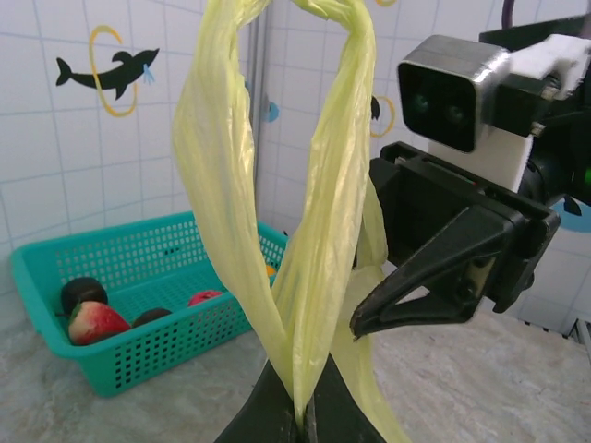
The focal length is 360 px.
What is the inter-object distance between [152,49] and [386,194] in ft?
1.830

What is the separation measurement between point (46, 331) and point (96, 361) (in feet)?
0.183

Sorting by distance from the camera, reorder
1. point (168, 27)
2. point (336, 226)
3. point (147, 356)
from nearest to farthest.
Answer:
point (336, 226), point (147, 356), point (168, 27)

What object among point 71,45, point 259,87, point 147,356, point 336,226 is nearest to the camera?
point 336,226

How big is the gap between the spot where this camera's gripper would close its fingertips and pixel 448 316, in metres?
0.114

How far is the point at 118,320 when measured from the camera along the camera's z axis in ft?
1.569

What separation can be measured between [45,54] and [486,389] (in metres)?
0.726

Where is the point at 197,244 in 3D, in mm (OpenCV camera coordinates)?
(-180, 39, 671)

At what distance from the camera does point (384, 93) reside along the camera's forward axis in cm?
71.0

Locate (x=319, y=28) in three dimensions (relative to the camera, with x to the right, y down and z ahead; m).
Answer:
(0.052, -0.399, 0.736)

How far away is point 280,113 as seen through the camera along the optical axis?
32.96 inches

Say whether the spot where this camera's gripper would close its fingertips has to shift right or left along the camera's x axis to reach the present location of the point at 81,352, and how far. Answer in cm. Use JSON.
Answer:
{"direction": "left", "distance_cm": 19.8}

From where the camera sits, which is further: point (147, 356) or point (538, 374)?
point (538, 374)

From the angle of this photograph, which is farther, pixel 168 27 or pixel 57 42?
pixel 168 27

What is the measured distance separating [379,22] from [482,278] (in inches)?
25.58

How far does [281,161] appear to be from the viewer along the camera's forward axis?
2.865 feet

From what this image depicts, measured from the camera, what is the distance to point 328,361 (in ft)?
0.243

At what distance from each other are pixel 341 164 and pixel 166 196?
0.689m

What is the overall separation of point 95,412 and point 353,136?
45.1 cm

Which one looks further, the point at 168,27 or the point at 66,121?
the point at 168,27

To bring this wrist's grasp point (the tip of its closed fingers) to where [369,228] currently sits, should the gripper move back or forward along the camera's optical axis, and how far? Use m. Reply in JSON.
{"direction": "forward", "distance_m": 0.105}

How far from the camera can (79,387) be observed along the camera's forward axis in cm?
41.8

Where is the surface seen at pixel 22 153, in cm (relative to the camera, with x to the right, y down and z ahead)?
(-35.9, -9.2, 47.2)

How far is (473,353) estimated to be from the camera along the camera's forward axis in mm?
540

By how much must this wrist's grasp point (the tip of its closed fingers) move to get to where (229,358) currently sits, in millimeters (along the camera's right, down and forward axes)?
(-88, 148, 388)

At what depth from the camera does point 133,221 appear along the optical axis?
2.159 feet

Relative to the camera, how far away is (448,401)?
454 mm
